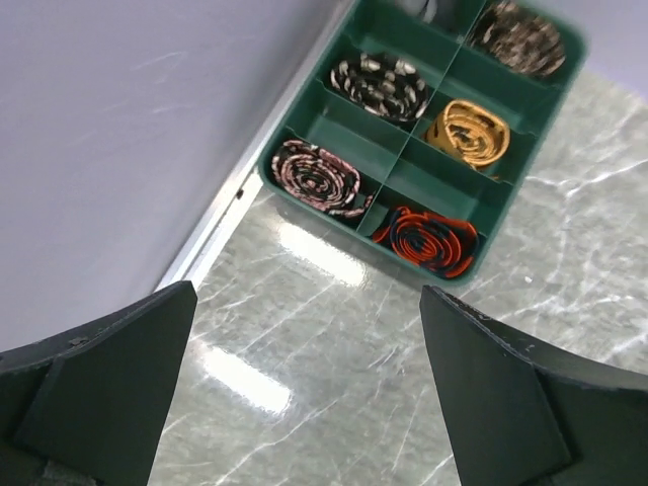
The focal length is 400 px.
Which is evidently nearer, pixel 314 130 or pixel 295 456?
pixel 295 456

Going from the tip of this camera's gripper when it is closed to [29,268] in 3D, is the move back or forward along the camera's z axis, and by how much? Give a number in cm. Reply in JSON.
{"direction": "forward", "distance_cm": 11.6}

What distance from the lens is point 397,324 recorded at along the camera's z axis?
0.450 meters

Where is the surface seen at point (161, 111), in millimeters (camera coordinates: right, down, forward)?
(-124, -103, 304)

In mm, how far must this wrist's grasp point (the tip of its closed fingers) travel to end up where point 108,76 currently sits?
195

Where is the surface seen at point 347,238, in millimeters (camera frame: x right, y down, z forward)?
(29, -8, 461)

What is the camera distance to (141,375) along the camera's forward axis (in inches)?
4.18

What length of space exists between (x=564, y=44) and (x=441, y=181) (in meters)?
0.186

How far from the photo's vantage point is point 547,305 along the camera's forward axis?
17.88 inches

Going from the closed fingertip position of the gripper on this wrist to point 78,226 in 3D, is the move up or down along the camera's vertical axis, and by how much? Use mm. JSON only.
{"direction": "up", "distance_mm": 32}

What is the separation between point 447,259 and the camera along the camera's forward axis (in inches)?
16.16

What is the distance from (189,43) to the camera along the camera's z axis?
11.37 inches

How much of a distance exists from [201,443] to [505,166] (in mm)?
448

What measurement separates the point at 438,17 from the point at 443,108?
104mm

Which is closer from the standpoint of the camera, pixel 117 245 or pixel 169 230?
pixel 117 245

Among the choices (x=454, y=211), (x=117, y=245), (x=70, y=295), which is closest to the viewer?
(x=70, y=295)

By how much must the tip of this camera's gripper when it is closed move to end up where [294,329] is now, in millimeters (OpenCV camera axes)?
(-26, 77, 299)

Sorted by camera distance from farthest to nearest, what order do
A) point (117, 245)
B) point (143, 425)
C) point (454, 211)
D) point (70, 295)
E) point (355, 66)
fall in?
1. point (454, 211)
2. point (355, 66)
3. point (117, 245)
4. point (70, 295)
5. point (143, 425)

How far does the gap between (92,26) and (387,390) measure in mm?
411

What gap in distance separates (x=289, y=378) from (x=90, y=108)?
0.325 metres

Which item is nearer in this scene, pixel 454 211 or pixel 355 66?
pixel 355 66

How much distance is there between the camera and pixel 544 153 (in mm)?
477

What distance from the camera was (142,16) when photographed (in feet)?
0.775

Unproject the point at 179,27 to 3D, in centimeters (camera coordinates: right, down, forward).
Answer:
(-9.9, -15.1, 27.1)

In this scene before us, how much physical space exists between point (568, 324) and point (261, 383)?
1.170 ft

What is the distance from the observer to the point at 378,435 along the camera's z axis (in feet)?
1.428

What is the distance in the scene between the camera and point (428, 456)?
0.433 metres
